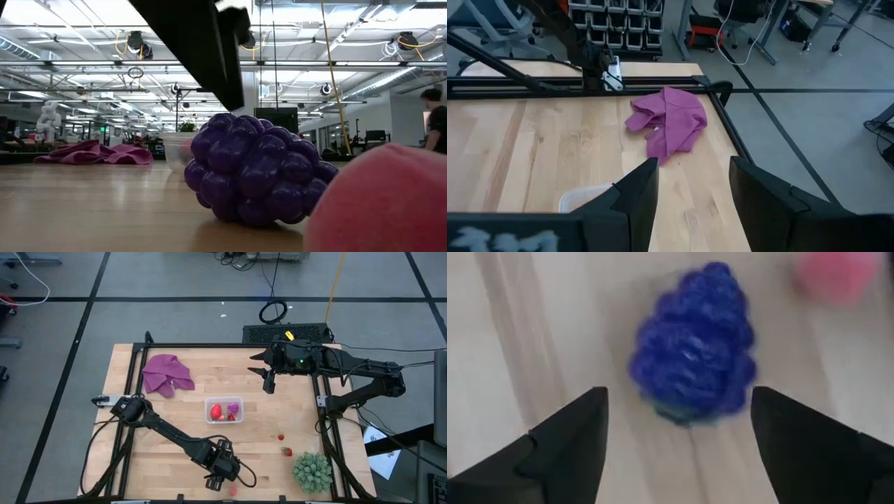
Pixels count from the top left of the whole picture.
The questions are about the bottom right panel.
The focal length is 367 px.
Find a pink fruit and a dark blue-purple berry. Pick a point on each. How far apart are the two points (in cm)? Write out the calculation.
Pink fruit: at (836, 264), depth ~ 14.4 cm
Dark blue-purple berry: at (695, 355), depth ~ 12.6 cm
Gap in the image plane ~ 6.9 cm
Depth gap = 14.4 - 12.6 = 1.8 cm
Straight-line distance = sqrt(gap in the image plane**2 + depth gap**2) = sqrt(6.9**2 + 1.8**2) = 7.1 cm
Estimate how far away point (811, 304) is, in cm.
16.7
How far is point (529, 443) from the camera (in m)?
0.070
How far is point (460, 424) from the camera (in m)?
0.164
